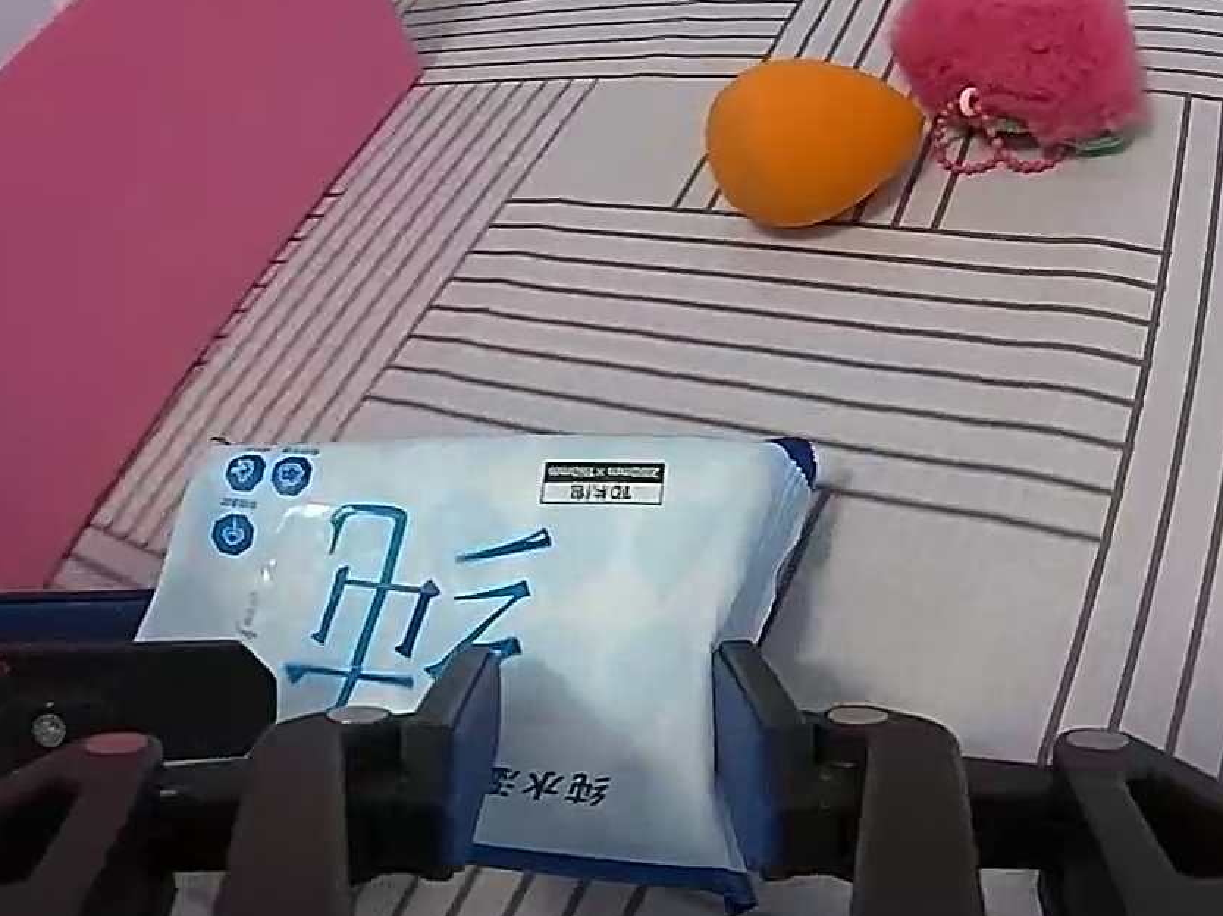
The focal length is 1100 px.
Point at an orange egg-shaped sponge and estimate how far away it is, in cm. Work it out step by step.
Position in the image: (806, 140)
Edge pixels: (754, 67), (861, 201)
Apparent span = sqrt((861 - 754)**2 + (201 - 67)**2) = 171 px
Real span ~ 4.0 cm
Distance from the camera = focal length * real span / apparent span = 1100 * 4.0 / 171 = 25.7 cm
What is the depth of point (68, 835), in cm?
7.4
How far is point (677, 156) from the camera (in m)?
0.30
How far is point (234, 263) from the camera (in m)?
0.33
